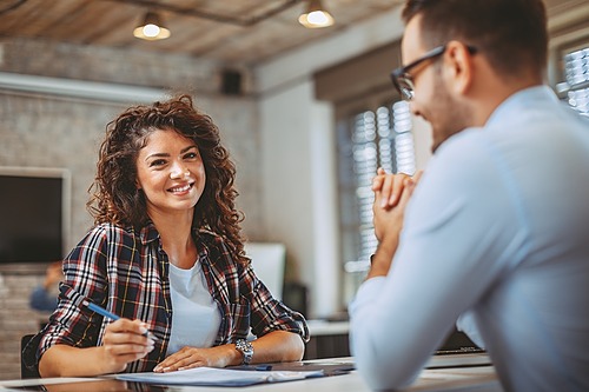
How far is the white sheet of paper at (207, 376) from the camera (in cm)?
193.5
